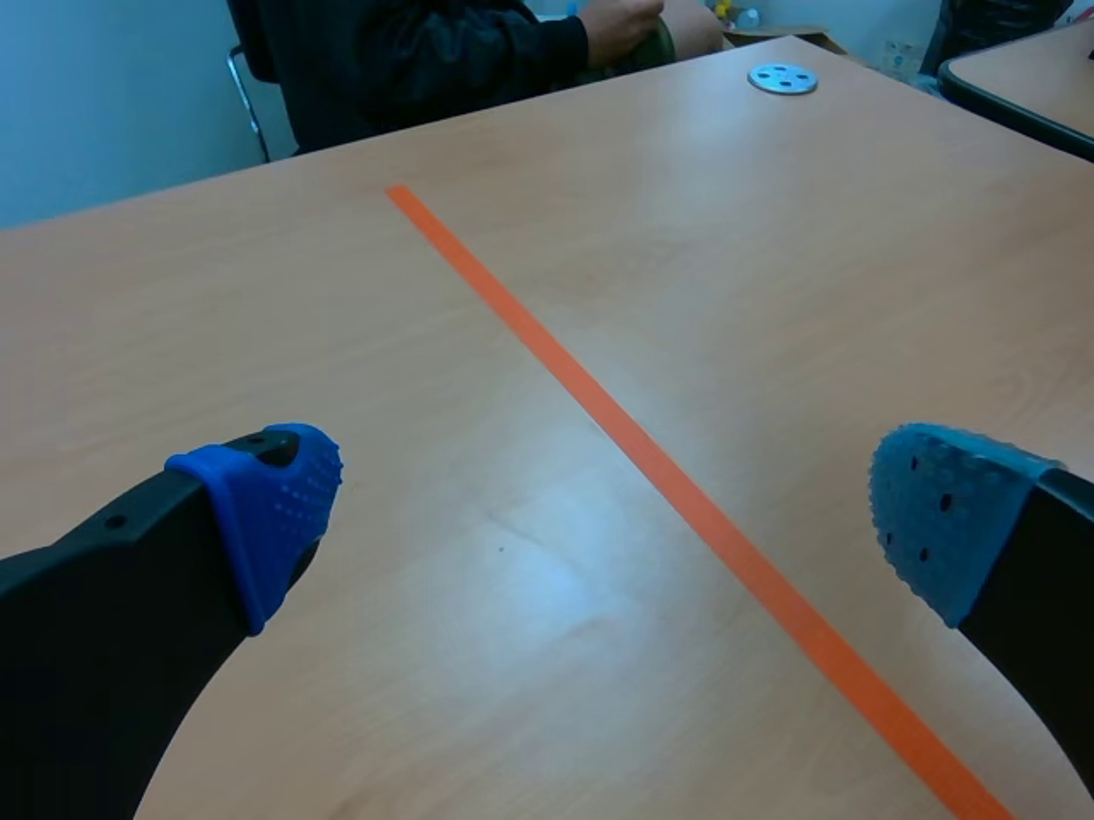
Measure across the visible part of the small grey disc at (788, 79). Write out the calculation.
True span ≈ 6.9 cm
Edges: (749, 75), (817, 82)
Span in the image = √((817 − 749)² + (82 − 75)²) = 68 px
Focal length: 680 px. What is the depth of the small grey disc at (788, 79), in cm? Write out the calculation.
Depth = focal length × true span / span in the image = 680 × 6.9 / 68 = 69.0 cm
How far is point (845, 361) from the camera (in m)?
0.42
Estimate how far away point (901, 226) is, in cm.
52.3
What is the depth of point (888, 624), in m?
0.31
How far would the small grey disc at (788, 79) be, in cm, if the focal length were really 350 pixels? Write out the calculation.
Depth = focal length × true span / span in the image = 350 × 6.9 / 68 = 35.5 cm
